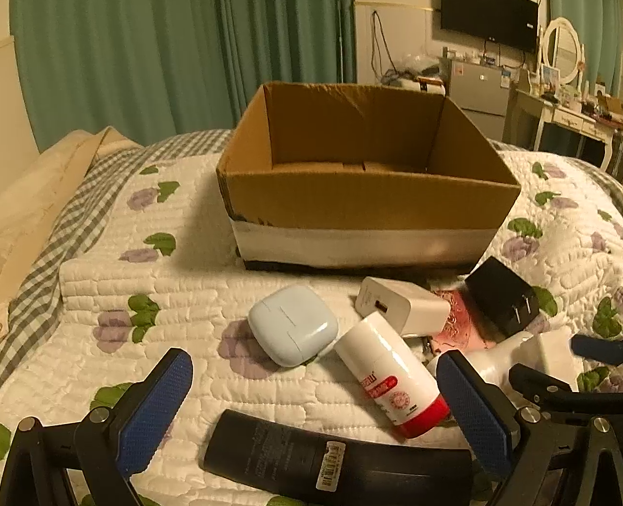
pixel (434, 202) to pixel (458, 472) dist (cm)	16.8
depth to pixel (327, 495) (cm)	11.1
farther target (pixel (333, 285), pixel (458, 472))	pixel (333, 285)
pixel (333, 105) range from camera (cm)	30.6
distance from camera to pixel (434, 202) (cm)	18.8
